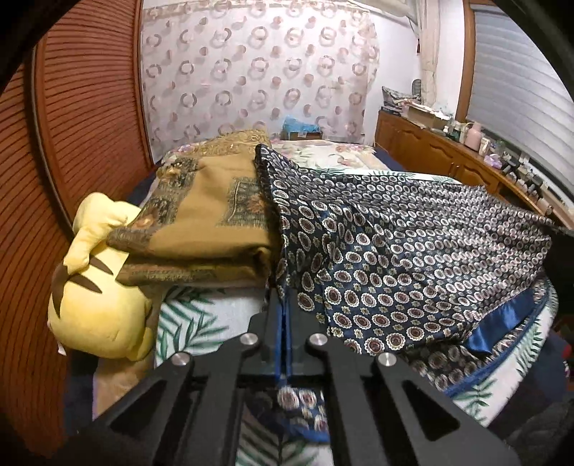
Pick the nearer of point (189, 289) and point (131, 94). point (189, 289)
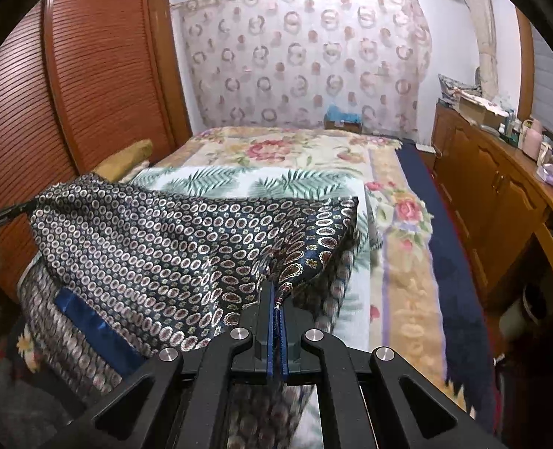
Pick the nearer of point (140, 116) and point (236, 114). point (140, 116)
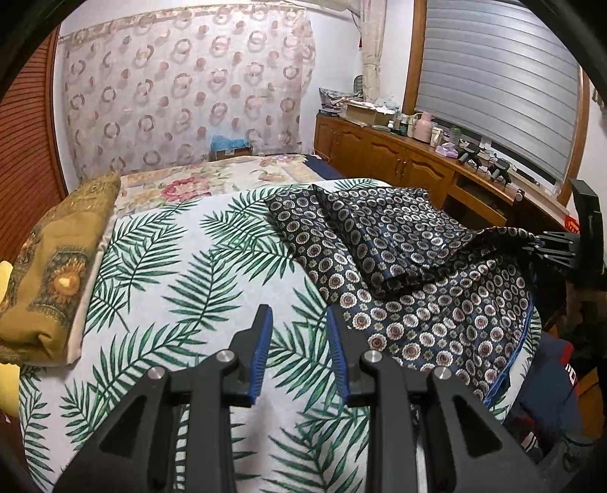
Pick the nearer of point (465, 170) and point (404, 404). point (404, 404)
